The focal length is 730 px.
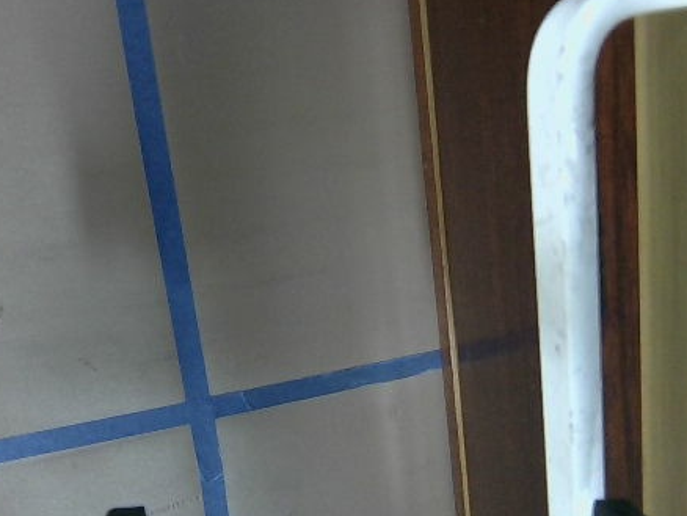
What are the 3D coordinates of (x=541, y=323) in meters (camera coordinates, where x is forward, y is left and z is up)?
(0.160, -0.043, -0.014)

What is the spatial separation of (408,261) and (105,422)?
141 mm

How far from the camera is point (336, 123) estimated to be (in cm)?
28.9

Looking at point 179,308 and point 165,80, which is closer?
point 165,80

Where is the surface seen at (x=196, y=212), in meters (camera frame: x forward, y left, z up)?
(0.282, 0.057, 0.018)

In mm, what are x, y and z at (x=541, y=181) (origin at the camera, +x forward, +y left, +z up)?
(150, -40, 16)

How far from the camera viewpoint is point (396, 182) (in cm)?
30.2

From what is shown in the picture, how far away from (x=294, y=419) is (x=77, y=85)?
16.1 cm

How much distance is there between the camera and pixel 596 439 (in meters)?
0.159

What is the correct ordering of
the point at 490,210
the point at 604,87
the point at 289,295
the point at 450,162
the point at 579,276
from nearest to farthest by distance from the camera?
the point at 579,276
the point at 604,87
the point at 490,210
the point at 450,162
the point at 289,295

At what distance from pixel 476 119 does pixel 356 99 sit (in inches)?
2.20

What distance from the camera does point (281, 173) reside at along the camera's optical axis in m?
0.287

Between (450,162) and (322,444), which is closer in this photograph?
(450,162)

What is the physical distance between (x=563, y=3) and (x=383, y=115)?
154mm

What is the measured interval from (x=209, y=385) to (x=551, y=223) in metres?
0.188

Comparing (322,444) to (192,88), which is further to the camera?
(322,444)

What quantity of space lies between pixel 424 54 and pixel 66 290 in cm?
16.5

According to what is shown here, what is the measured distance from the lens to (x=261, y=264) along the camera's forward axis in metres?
0.293

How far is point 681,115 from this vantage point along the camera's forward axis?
152mm

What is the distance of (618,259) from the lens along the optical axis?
17.8 centimetres

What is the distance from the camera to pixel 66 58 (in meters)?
0.257

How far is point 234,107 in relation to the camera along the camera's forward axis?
0.909ft

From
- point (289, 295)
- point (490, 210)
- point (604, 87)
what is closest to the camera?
point (604, 87)
